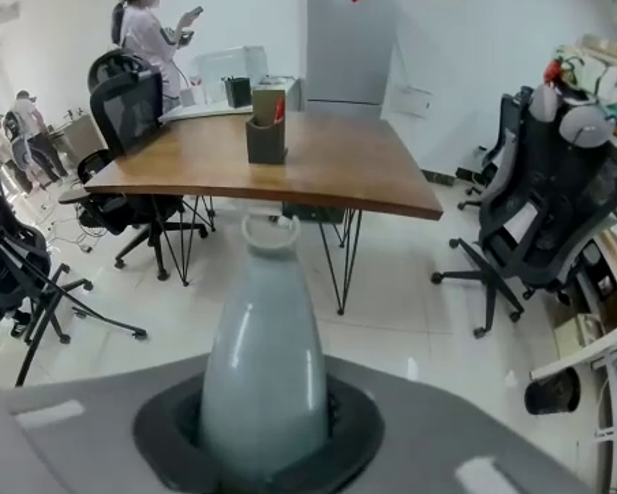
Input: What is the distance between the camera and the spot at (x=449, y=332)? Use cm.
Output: 100.9
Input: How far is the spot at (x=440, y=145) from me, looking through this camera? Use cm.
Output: 168.7
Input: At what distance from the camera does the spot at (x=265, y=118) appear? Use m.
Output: 0.432
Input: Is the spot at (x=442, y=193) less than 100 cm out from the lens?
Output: nope
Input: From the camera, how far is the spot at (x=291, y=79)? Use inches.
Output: 49.5
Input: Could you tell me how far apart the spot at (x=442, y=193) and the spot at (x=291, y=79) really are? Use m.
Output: 1.688
